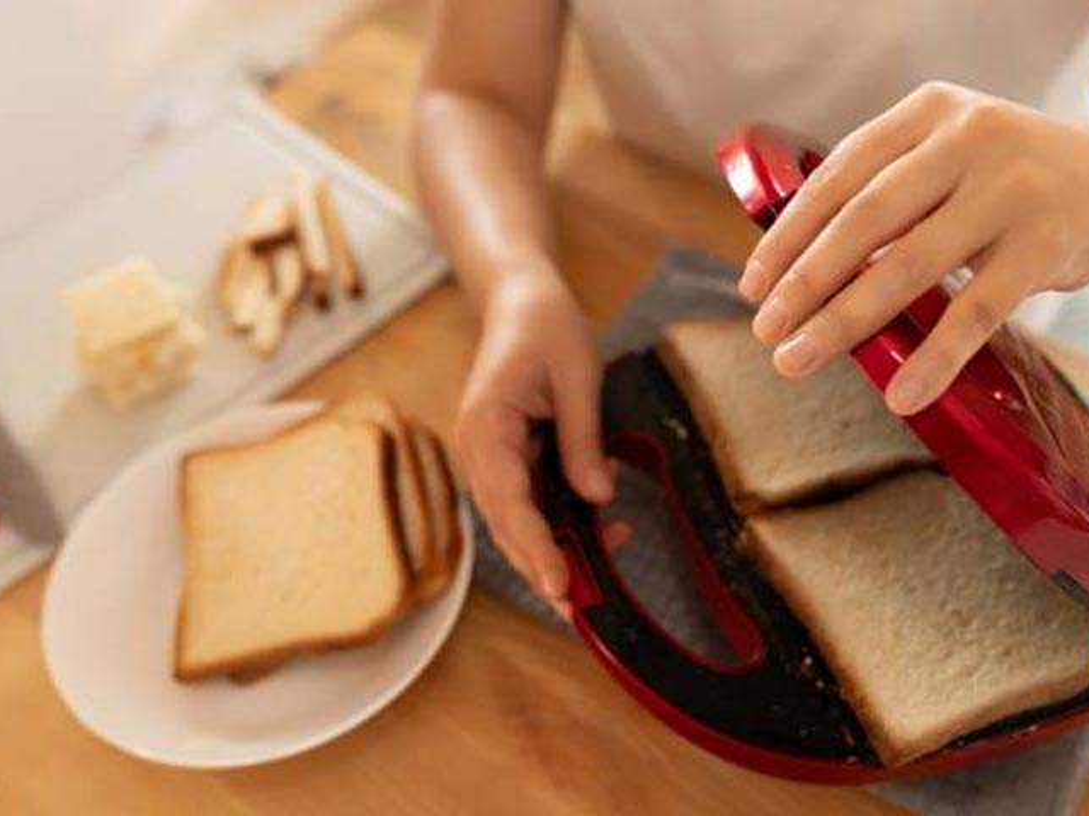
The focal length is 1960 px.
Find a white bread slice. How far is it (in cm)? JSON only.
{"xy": [924, 611], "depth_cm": 83.0}
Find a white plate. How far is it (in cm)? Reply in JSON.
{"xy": [140, 631], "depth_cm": 92.8}
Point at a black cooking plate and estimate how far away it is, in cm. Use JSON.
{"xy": [741, 606], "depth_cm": 85.1}
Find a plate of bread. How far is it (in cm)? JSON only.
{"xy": [257, 585], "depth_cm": 92.1}
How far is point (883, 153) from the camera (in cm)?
75.5
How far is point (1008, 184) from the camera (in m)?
0.746
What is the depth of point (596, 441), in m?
0.900
